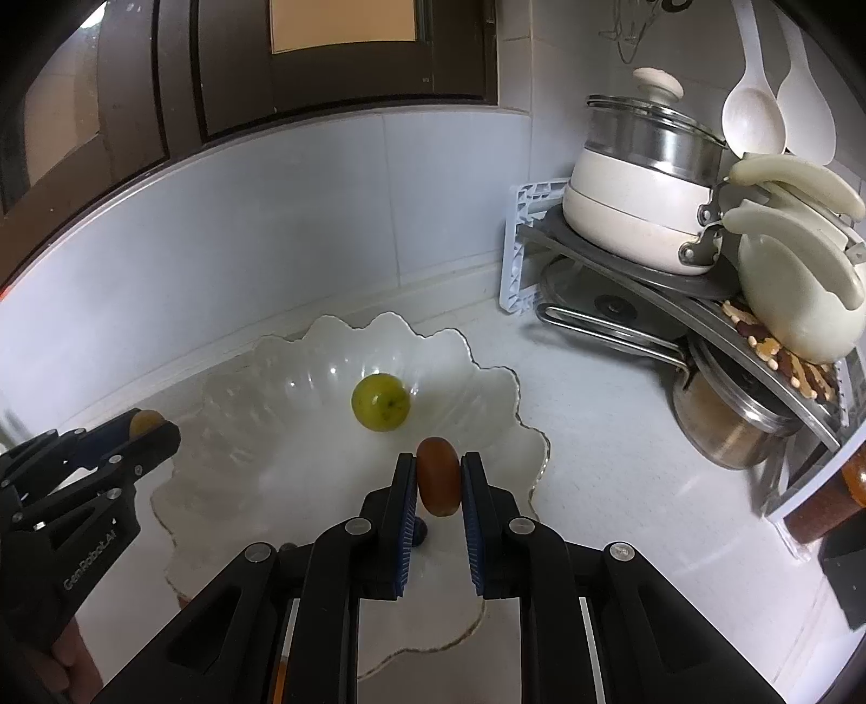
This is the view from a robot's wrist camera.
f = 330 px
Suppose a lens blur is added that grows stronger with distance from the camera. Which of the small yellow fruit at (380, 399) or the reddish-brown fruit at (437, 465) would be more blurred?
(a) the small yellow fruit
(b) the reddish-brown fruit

(a)

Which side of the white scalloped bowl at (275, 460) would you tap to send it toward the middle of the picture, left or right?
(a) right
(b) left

(b)

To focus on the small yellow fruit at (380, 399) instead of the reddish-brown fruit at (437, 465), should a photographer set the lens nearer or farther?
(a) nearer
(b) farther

(b)

